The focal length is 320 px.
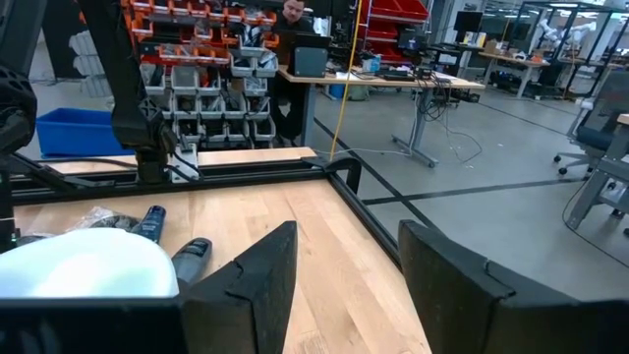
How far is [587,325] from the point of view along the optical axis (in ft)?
0.13

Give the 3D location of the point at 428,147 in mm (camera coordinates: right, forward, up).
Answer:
(1238, 3473, 348)

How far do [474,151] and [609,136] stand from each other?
1.10 metres

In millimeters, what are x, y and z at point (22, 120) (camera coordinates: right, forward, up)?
(-285, 305, 57)

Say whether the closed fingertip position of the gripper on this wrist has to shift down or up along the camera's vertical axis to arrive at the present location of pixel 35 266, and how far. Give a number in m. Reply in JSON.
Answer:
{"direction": "down", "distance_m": 0.028}

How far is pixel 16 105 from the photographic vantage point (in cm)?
30.6

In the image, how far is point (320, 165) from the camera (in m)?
0.74

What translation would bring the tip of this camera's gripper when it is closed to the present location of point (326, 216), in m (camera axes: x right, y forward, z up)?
(0.010, 0.495, -0.054)

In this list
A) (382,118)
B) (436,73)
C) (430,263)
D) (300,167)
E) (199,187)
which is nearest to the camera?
(430,263)

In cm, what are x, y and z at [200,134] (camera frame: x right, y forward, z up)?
(-78.0, 213.3, 30.0)

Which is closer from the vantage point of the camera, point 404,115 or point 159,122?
point 159,122

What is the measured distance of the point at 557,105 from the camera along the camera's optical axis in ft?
18.36

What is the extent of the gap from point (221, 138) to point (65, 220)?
5.720 feet

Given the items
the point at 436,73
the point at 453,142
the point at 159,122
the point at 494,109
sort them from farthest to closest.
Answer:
the point at 494,109
the point at 453,142
the point at 436,73
the point at 159,122

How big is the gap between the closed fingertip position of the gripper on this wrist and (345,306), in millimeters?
351

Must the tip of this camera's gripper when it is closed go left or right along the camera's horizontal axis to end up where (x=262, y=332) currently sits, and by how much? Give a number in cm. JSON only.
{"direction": "left", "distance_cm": 2.1}

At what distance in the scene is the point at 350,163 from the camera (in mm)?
747

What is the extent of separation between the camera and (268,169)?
718 mm

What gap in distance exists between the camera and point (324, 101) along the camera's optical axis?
4.59 m

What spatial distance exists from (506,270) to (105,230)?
213 mm

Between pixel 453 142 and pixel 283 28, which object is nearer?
pixel 283 28

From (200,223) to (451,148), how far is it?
340.3 cm

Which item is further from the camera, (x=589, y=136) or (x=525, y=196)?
(x=589, y=136)

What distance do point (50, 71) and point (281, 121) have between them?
302.6 centimetres

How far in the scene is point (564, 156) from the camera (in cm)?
349.8

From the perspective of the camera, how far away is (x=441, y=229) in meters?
2.09

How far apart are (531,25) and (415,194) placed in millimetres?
5010
